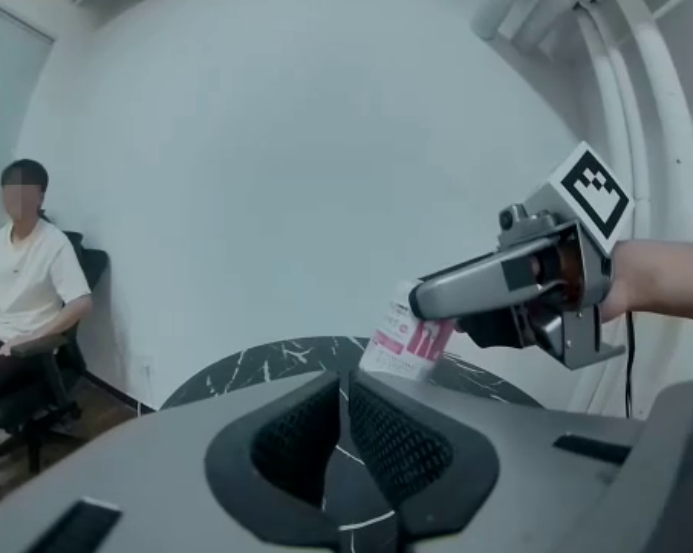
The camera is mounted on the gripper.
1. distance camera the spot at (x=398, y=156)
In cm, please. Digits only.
73.5
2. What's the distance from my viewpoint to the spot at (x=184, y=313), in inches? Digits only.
34.2
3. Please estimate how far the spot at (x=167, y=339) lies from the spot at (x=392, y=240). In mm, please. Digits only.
1072
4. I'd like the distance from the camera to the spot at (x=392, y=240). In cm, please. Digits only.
77.6
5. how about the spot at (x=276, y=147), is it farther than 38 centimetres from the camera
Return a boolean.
true
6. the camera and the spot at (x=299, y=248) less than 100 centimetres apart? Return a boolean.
true
